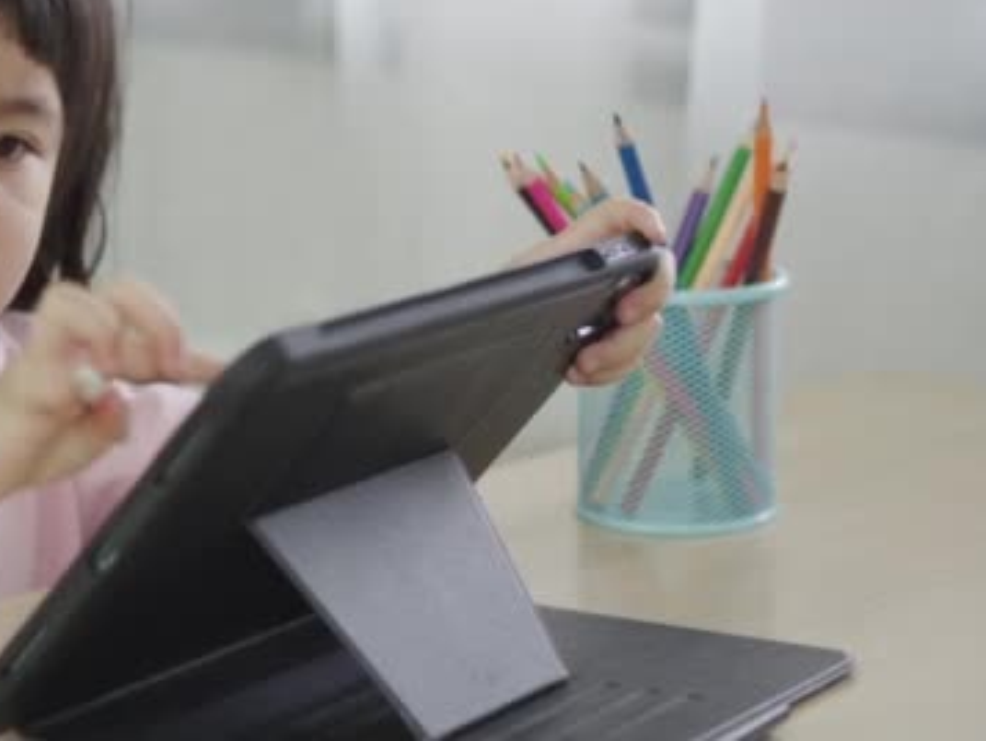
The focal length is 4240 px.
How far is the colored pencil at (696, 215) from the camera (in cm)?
149.3
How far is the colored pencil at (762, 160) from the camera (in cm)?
147.8
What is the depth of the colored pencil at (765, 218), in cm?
147.7
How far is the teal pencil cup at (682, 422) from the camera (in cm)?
147.2
